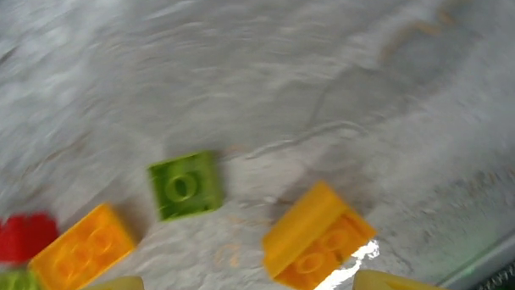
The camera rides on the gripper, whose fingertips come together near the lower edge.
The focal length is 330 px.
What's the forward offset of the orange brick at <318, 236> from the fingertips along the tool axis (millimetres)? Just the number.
50
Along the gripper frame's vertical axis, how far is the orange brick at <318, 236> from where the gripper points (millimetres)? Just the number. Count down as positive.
20
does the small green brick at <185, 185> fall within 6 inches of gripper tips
Yes.
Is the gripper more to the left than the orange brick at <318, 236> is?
Yes.
